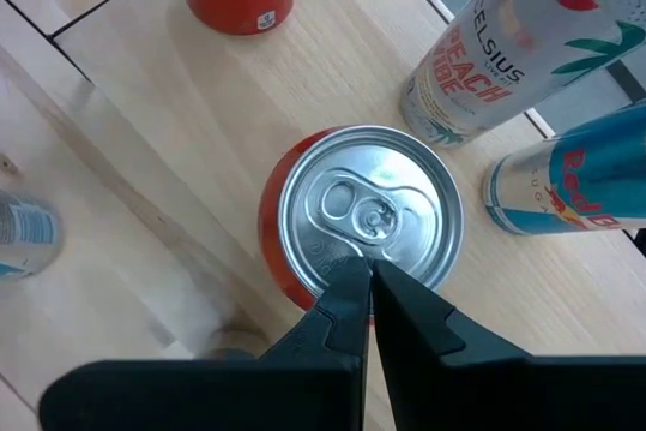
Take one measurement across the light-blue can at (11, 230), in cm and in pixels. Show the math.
True size ≈ 4.9 cm
Endpoints: (11, 192), (11, 279)
Size in pixels = 279 − 192 = 87 px
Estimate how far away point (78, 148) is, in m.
0.253
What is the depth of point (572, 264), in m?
0.257
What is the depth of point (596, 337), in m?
0.255
